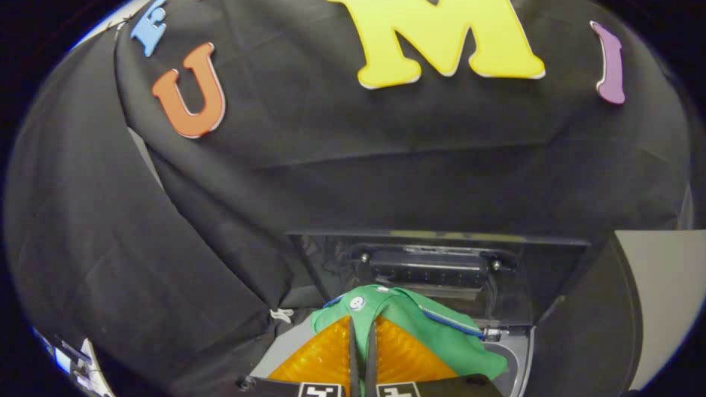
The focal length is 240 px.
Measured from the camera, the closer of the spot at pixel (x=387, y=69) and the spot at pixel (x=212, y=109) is the spot at pixel (x=387, y=69).
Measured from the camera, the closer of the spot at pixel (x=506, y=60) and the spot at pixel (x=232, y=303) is the spot at pixel (x=506, y=60).
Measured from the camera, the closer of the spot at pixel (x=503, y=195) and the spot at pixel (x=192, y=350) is the spot at pixel (x=503, y=195).
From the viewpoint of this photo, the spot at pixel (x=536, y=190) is 45.5 centimetres away.
